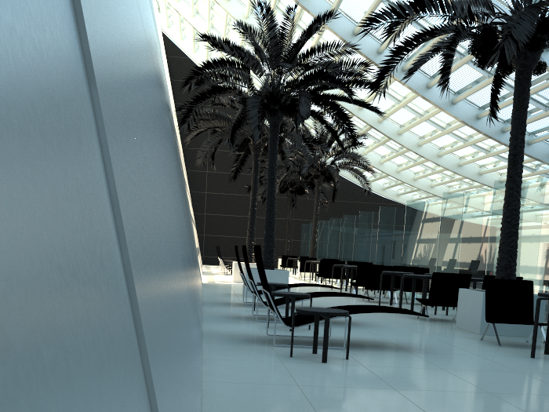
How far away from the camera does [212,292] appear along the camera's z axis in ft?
54.3

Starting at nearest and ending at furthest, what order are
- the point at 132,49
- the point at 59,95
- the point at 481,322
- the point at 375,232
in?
1. the point at 59,95
2. the point at 132,49
3. the point at 481,322
4. the point at 375,232

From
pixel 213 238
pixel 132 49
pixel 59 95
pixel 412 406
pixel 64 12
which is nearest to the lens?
pixel 59 95

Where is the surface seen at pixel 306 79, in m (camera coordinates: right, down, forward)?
(0.70, -2.74, 16.00)

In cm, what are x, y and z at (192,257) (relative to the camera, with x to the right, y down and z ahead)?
(-139, 86, 1158)

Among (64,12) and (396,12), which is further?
(396,12)

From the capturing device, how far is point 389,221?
861 inches

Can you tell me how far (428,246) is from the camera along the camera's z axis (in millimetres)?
18394

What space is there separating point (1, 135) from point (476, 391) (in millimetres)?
5495

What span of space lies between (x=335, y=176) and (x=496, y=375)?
76.2ft

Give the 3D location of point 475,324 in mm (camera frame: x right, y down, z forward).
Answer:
(3108, 1819, 10485)

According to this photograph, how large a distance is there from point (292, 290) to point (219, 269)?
1355 cm

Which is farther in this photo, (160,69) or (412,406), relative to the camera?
(160,69)

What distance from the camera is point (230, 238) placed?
134ft

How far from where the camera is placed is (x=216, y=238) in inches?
1604

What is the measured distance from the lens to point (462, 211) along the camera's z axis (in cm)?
1625

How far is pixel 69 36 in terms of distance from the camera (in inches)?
65.9

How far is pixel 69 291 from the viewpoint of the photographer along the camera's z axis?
1073 mm

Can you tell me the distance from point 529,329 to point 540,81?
36.2ft

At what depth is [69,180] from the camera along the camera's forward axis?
128 cm

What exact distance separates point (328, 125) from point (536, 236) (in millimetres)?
6626

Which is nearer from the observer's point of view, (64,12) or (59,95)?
(59,95)

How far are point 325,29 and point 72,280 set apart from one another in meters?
23.9
